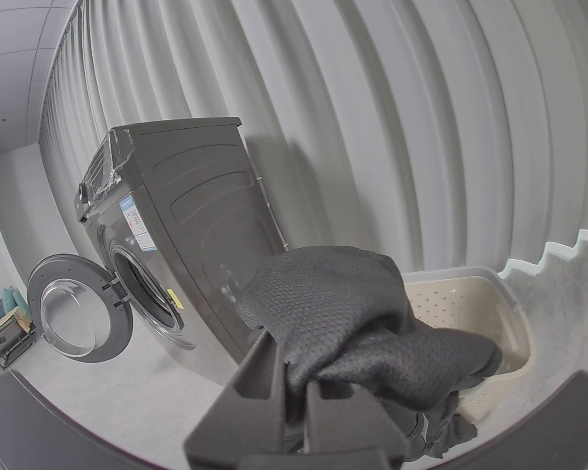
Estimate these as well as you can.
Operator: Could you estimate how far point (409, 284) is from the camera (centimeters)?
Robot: Roughly 44.6cm from the viewpoint.
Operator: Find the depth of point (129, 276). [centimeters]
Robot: It's about 63.0cm away.
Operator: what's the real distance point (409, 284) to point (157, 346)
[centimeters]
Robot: roughly 130.2cm
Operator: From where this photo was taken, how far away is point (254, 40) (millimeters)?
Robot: 570mm or so.
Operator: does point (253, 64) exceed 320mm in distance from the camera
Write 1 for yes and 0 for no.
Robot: 1
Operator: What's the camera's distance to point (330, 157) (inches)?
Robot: Point (330, 157) sits about 27.9in away.
